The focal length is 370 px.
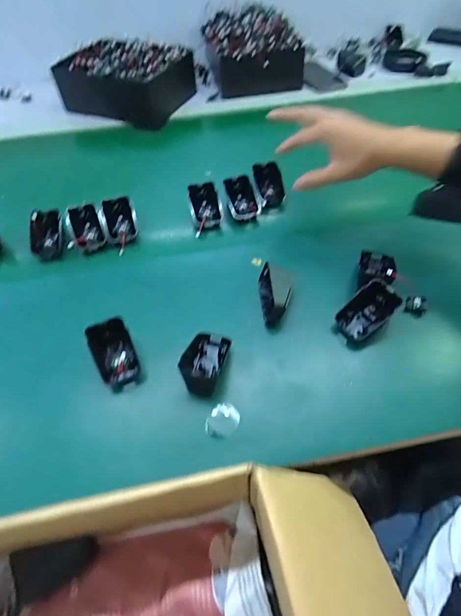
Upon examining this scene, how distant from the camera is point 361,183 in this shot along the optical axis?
46.6cm

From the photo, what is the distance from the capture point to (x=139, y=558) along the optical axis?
1.149 feet

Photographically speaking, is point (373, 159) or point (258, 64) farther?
point (258, 64)

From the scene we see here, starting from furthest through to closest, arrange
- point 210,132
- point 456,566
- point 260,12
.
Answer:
point 260,12
point 210,132
point 456,566

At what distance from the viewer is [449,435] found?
0.364m

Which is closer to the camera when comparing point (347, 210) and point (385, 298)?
point (385, 298)

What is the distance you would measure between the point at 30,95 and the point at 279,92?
22.31 inches

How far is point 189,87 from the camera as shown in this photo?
83.0 centimetres

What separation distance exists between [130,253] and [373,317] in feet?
1.124

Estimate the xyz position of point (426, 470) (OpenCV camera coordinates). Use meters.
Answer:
(0.264, 0.219, 0.497)

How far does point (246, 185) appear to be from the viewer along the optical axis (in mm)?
565

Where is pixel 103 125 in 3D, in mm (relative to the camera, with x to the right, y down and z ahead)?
(-262, -377, 761)

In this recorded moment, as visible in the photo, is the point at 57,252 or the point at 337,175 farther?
the point at 57,252

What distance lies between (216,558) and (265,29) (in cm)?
103.9

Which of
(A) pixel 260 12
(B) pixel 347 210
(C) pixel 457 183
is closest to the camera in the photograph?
(C) pixel 457 183

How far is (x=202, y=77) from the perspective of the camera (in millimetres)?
887

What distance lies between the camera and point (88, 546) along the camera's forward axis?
1.135 feet

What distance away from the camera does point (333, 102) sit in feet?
2.689

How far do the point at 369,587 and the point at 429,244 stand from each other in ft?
1.251

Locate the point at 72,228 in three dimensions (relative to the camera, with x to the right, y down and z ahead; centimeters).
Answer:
(-22.9, -11.5, 53.6)

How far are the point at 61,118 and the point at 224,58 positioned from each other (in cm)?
37.7

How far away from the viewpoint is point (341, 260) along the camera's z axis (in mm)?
518

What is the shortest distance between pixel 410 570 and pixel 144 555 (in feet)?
0.904
